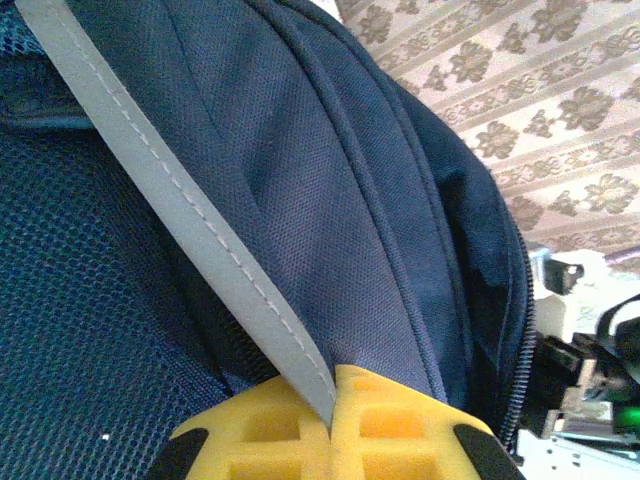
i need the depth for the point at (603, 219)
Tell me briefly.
The range from the camera to the point at (603, 219) is 64cm.
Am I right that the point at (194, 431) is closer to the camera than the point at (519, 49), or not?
Yes
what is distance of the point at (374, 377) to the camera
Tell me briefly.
The distance between the lens and the point at (374, 377) is 8cm.
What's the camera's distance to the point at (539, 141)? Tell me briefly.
Relative to the camera, the point at (539, 141) sits at a depth of 65cm.
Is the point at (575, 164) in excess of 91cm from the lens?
No
